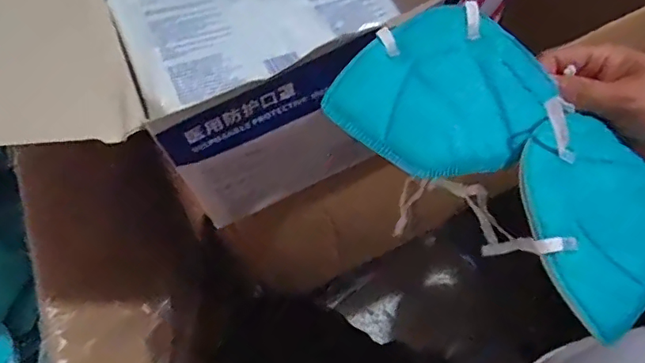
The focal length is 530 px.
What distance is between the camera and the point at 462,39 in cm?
32.0

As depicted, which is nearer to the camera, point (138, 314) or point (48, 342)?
point (48, 342)

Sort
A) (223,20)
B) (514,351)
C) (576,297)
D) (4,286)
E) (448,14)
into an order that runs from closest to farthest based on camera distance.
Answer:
(576,297), (448,14), (223,20), (4,286), (514,351)

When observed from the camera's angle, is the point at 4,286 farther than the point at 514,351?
No

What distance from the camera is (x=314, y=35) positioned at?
0.40 metres

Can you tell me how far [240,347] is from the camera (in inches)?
21.62

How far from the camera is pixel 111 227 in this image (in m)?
0.53

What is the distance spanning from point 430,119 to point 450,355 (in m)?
0.77

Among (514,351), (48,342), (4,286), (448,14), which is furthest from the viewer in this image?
(514,351)

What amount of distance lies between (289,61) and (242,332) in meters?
0.31

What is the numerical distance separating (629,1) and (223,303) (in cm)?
63.5

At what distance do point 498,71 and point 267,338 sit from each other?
36.7cm

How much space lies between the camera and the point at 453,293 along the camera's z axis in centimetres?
98.0

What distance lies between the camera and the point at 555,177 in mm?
290

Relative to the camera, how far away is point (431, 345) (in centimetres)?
97.0

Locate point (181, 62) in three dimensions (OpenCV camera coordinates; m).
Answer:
(-0.094, -0.079, 0.357)

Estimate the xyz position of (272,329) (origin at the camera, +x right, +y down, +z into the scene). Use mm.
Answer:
(-52, 154, 554)

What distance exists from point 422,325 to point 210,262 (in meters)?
0.55

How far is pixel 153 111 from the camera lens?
1.109 ft

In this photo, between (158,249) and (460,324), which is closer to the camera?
(158,249)

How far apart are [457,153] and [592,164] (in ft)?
0.27

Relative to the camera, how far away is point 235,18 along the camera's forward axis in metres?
0.38

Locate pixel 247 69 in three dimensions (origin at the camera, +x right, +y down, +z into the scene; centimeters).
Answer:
(-5.1, -7.6, 36.0)
